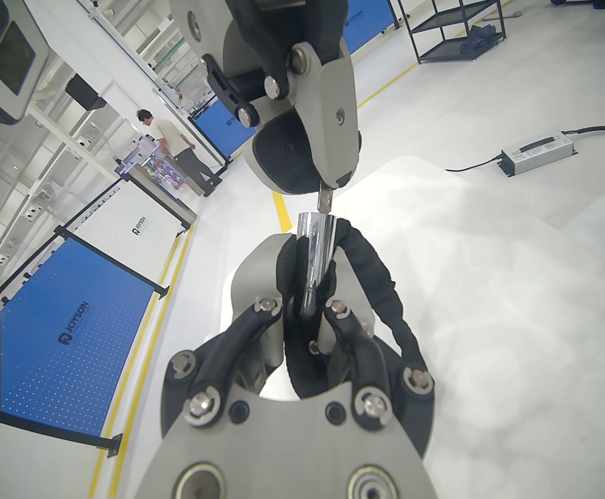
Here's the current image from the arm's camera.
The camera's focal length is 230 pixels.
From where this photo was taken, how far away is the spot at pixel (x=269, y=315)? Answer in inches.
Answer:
3.3 in
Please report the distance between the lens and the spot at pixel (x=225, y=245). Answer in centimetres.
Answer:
245.1 cm
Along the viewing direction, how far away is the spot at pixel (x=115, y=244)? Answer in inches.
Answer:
96.1 in
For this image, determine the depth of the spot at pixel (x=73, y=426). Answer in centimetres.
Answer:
137.1 cm
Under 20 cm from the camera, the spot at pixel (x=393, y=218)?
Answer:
No
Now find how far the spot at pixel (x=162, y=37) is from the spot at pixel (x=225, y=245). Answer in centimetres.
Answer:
519.0 cm
